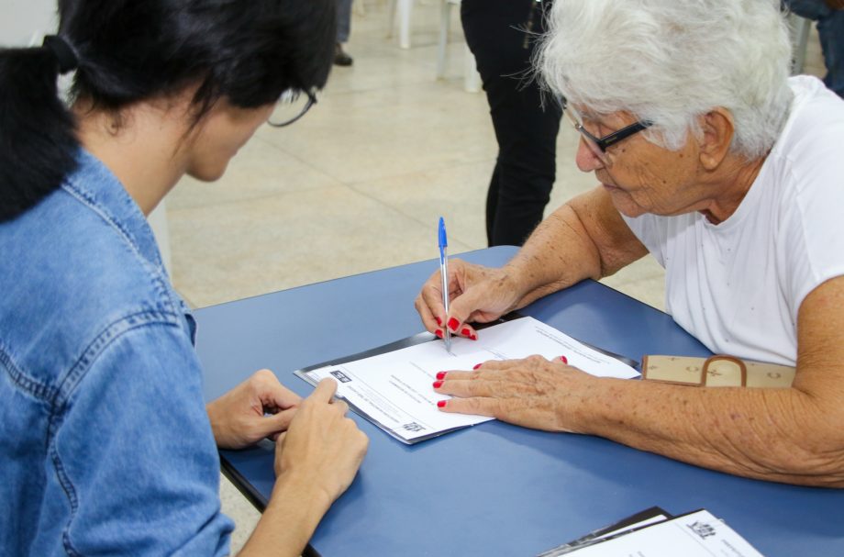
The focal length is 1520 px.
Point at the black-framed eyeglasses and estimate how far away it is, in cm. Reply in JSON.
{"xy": [605, 139], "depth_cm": 149.2}
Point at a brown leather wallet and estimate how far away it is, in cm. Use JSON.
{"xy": [716, 371], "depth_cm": 145.4}
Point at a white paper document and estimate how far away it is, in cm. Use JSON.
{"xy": [420, 364], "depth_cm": 151.2}
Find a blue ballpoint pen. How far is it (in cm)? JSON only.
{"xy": [444, 278], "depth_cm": 158.2}
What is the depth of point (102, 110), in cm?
115.2
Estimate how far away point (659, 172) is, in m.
1.50
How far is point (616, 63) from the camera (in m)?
1.43
